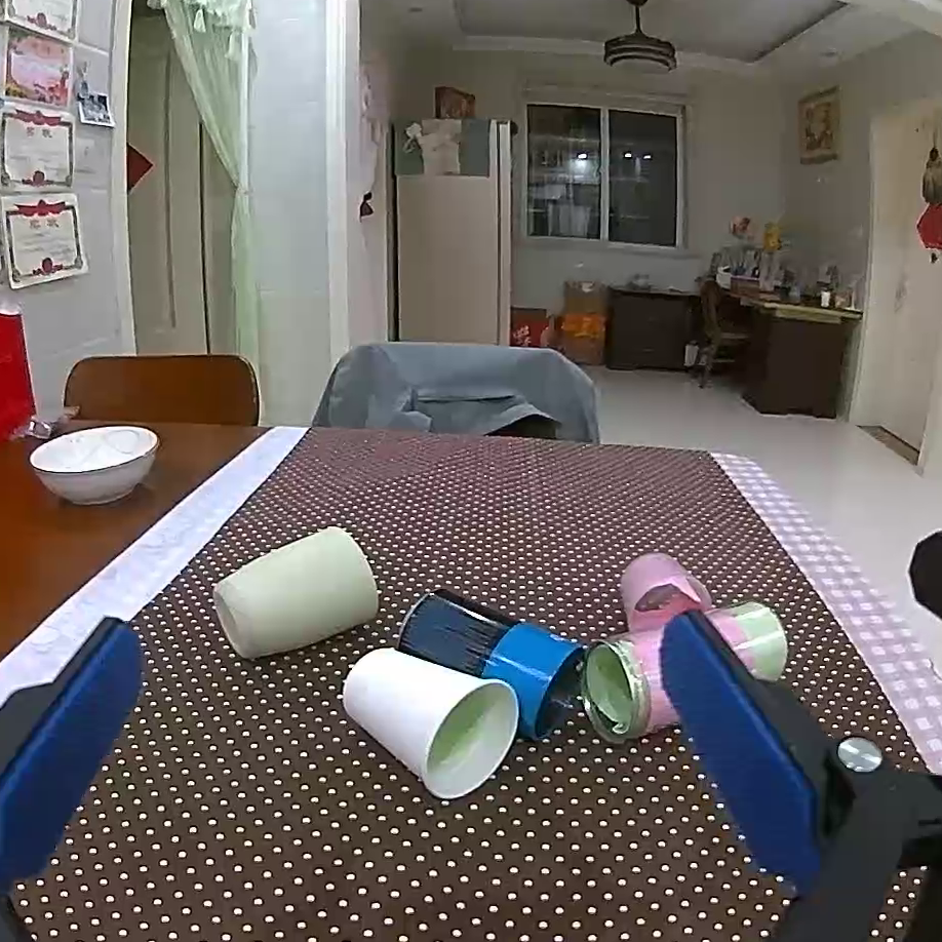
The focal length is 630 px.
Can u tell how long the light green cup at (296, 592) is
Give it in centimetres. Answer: 11.4 centimetres.
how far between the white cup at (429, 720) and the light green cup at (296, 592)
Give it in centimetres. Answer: 15.8 centimetres.
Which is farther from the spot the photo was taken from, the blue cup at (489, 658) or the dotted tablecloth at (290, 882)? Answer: The blue cup.
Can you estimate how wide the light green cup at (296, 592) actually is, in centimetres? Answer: 7.4 centimetres.
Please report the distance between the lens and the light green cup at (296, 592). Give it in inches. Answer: 16.7 inches.
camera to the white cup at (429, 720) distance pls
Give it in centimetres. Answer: 29.8 centimetres.
